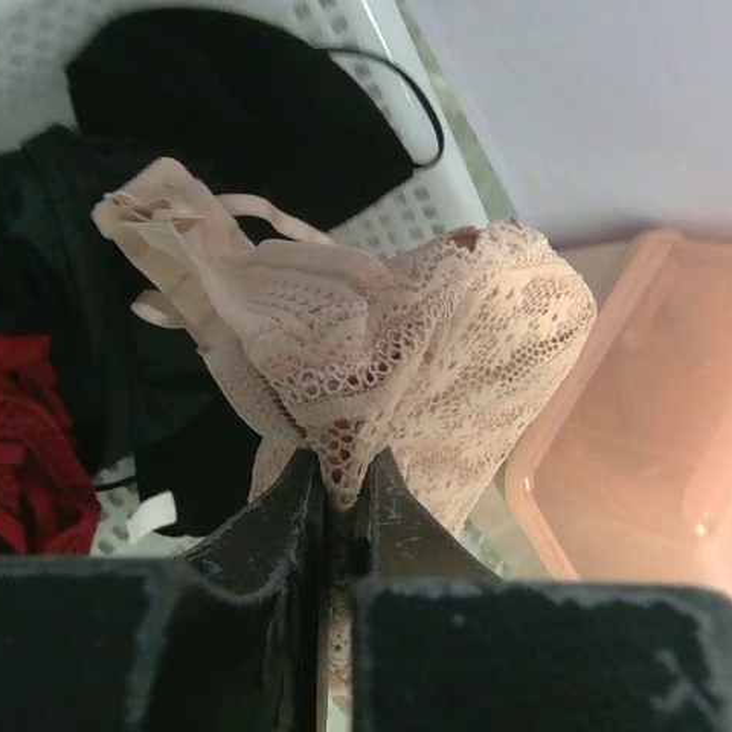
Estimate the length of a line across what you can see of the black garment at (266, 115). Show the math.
Physical size ≈ 14.0 cm
Edges: (90, 42), (411, 176)
Size in pixels = √((411 − 90)² + (176 − 42)²) = 348 px
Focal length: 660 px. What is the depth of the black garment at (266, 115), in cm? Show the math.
Distance = focal length × physical size / size in pixels = 660 × 14.0 / 348 = 26.6 cm
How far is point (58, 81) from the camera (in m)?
0.245
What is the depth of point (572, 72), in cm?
38.2
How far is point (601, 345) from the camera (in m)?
0.386
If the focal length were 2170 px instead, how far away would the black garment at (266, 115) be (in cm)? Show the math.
Distance = focal length × physical size / size in pixels = 2170 × 14.0 / 348 = 87.3 cm
